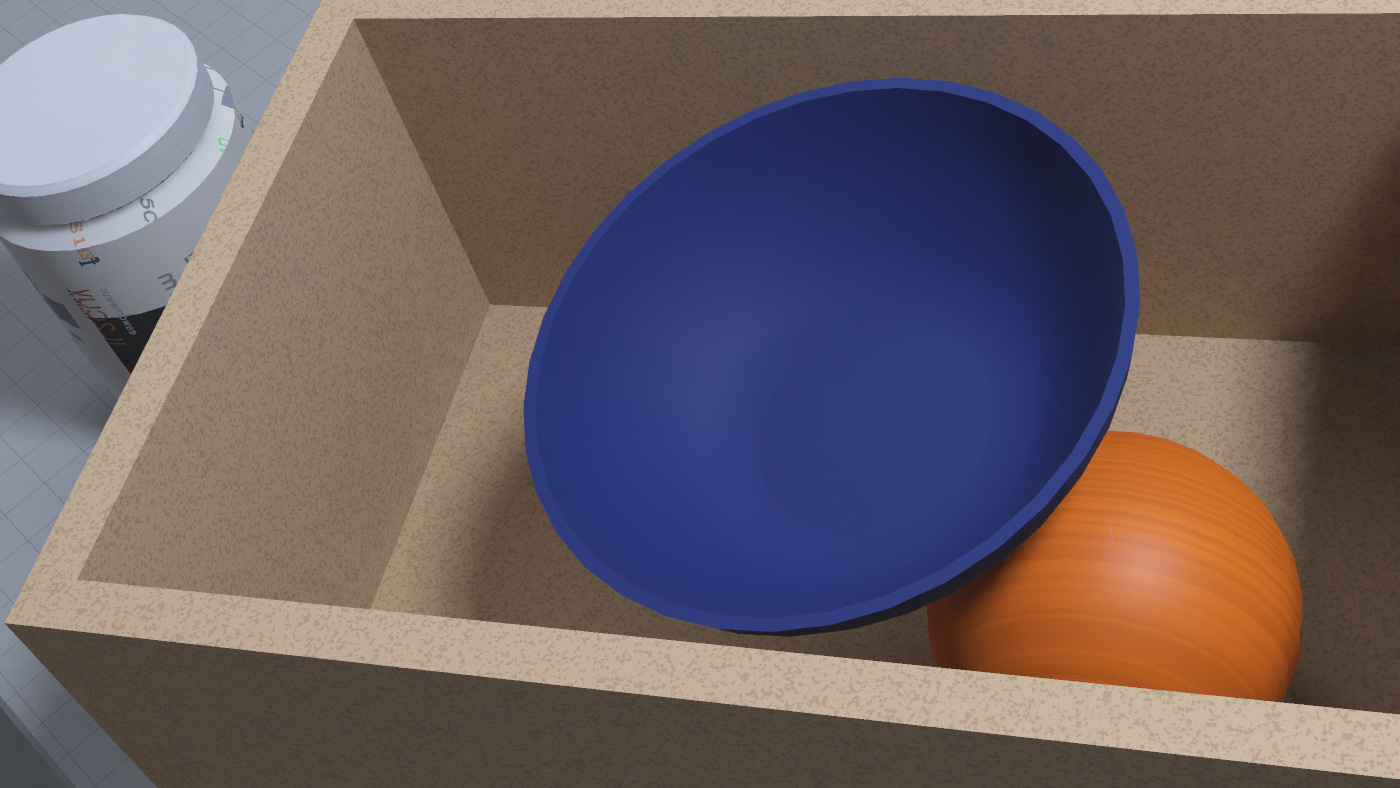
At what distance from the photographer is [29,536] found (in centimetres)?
61.7

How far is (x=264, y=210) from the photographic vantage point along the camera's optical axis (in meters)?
0.503

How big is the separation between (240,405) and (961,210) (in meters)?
0.180

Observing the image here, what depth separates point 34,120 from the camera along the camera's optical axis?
55.3cm

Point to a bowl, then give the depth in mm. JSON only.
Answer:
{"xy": [833, 358], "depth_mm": 484}

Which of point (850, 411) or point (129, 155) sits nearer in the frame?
point (850, 411)

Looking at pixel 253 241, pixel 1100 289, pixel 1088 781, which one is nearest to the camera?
pixel 1088 781

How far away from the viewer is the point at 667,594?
0.432m

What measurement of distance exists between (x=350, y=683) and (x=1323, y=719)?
0.625ft

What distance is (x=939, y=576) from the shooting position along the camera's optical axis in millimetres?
397

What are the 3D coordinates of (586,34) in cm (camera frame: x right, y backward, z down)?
(-2.9, -52.2, -9.2)

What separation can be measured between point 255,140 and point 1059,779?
0.265 metres

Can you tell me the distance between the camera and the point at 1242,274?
20.99 inches

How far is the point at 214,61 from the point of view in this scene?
740mm

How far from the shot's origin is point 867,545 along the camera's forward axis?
0.453 metres

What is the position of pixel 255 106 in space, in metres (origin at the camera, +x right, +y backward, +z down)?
(-0.156, -0.719, -0.101)

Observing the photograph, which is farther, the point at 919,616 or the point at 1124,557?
the point at 919,616

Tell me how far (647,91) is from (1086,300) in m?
0.144
